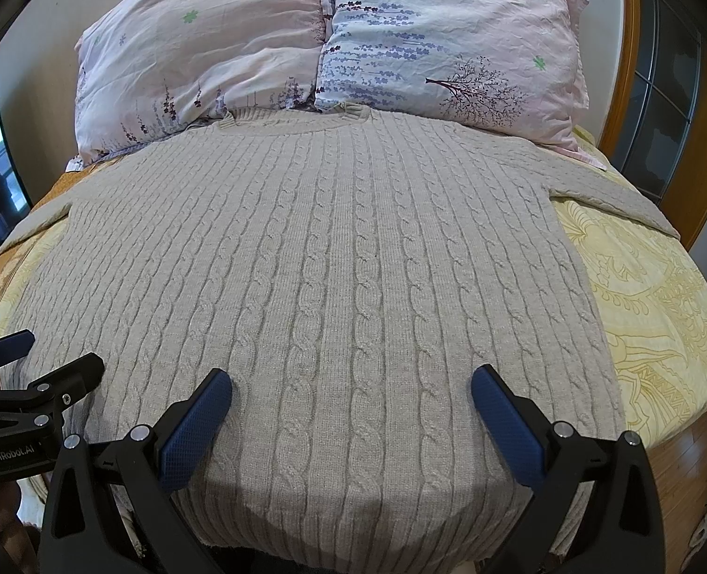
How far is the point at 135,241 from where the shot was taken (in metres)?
0.172

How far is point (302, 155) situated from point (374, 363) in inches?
8.38

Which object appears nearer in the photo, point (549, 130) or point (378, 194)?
point (378, 194)

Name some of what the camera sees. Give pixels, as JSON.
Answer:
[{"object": "yellow patterned bedsheet", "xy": [652, 312]}]

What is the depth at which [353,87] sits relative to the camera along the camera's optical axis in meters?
0.312

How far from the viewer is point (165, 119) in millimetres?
327

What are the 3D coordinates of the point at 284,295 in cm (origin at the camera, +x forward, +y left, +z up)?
(13.6, 3.3, -0.4)

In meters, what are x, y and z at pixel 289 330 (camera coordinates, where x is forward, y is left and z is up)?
(0.124, 0.028, -0.019)

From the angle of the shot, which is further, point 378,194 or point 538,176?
point 538,176

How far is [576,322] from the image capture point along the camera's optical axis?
0.120 meters

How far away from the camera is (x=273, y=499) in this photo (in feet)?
0.260

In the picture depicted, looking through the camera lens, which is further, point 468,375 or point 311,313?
point 311,313

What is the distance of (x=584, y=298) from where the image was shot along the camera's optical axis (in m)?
0.129

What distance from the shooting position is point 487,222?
17.6 centimetres

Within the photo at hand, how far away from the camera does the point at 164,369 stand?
0.108m

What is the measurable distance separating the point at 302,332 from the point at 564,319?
133mm

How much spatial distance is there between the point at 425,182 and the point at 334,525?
0.738ft

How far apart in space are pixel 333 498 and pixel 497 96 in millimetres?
431
